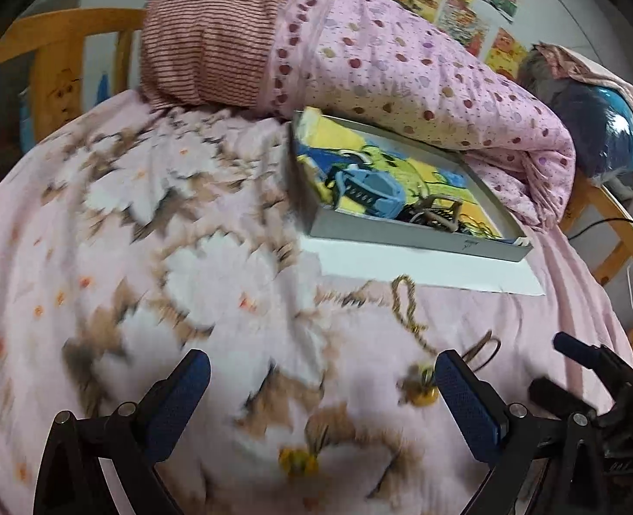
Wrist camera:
**Question:** Tell me how far into the scene the spot at (394, 344) sits, measured from the camera. Use centimeters. Round it. Number only.
**Answer:** 17

**Question:** So how far away from us is the spot at (227, 235) in this picture? Use centimeters. Round it. Number only.
**Answer:** 20

**Question:** Need depth of the spot at (446, 220) from the camera. Use centimeters. Round it. Number only.
**Answer:** 23

**Question:** Order the spot at (343, 52) and the spot at (303, 431) by distance to the camera: which is closest?
**Answer:** spot at (303, 431)

